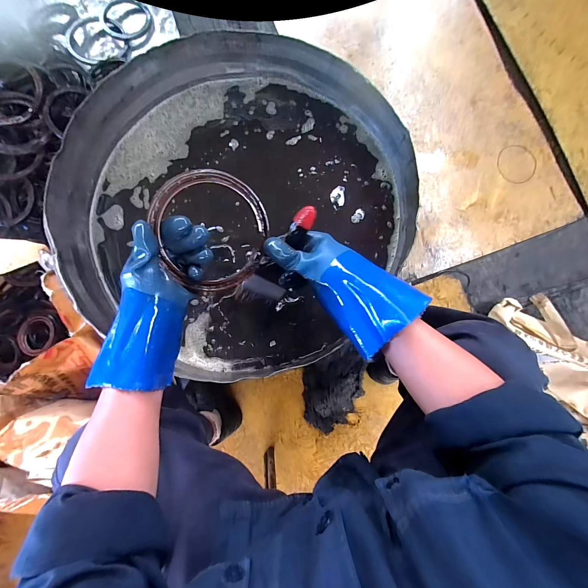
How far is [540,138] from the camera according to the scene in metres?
0.79

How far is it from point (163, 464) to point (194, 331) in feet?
0.64

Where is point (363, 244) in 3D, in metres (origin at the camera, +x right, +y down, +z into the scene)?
(0.122, -0.087, 0.495)

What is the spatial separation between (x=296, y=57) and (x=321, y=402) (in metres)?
0.72

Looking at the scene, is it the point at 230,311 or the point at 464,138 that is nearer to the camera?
the point at 230,311

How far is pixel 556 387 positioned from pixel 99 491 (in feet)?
2.94

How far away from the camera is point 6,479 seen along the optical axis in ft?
1.73

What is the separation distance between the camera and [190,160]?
19.88 inches

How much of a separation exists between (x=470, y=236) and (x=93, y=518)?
3.038ft

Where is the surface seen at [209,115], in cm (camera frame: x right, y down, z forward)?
(-15.7, -33.0, 51.6)

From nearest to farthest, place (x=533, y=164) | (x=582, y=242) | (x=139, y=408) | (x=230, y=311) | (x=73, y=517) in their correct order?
(x=73, y=517) < (x=139, y=408) < (x=230, y=311) < (x=582, y=242) < (x=533, y=164)

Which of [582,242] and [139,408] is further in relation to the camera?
[582,242]

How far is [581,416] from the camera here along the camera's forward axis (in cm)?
62.5

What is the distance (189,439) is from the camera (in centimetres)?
37.2

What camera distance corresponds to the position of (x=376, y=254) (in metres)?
0.49

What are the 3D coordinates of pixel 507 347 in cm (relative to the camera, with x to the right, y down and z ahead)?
(24.7, 6.2, 32.2)

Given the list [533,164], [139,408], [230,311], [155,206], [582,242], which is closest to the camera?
[139,408]

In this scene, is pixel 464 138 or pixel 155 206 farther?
pixel 464 138

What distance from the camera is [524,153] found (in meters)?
0.80

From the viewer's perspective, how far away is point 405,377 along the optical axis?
0.32m

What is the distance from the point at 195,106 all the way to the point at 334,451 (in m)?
0.83

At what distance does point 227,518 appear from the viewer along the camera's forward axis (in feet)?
1.18

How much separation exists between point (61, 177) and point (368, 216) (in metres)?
0.49
